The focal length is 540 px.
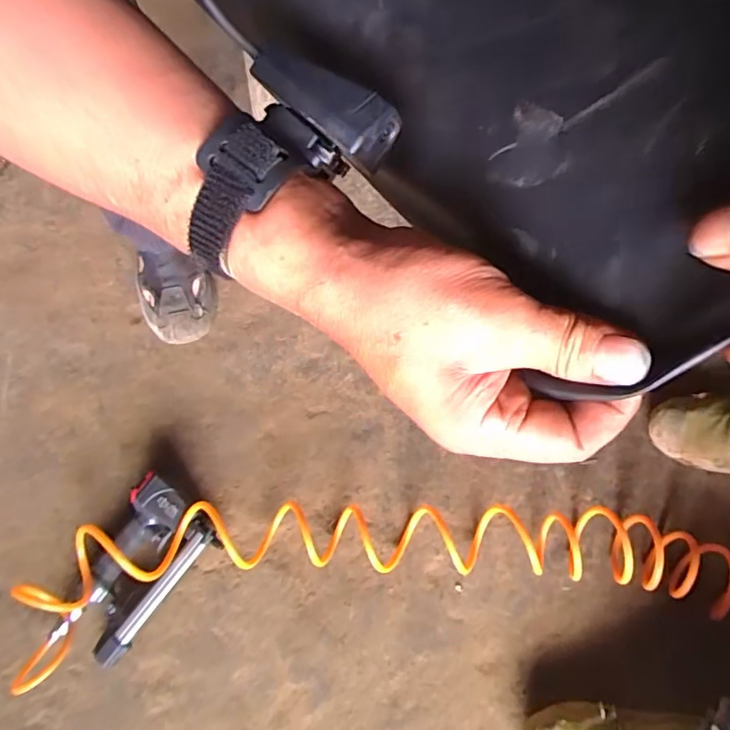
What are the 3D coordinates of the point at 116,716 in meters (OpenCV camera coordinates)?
(-0.307, 0.434, 0.668)

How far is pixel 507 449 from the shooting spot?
0.216 m

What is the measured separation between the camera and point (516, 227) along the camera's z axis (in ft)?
0.764

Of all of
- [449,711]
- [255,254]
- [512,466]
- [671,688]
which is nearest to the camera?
[255,254]

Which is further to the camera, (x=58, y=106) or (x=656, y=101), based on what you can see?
(x=58, y=106)

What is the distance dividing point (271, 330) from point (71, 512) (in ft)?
1.241

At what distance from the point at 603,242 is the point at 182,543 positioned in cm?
65.5

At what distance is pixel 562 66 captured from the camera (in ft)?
0.734

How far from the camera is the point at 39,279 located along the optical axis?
911 millimetres

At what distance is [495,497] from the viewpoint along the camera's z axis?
2.425 ft

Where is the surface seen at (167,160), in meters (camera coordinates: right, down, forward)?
(-0.083, -0.085, 0.226)

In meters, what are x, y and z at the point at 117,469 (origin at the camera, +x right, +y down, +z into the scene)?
(-0.354, 0.150, 0.774)

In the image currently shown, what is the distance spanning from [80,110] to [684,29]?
0.241 metres

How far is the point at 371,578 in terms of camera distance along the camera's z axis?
70.6 cm

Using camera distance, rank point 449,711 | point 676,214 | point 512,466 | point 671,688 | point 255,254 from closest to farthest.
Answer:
point 676,214 → point 255,254 → point 449,711 → point 512,466 → point 671,688

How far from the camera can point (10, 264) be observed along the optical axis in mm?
914

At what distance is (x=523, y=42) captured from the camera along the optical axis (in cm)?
23.1

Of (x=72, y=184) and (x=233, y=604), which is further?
(x=233, y=604)

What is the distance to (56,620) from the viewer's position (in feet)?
2.296

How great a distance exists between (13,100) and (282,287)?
13.7cm

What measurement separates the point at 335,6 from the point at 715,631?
3.505 ft

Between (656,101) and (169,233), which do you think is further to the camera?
(169,233)

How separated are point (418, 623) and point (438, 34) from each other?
651 mm
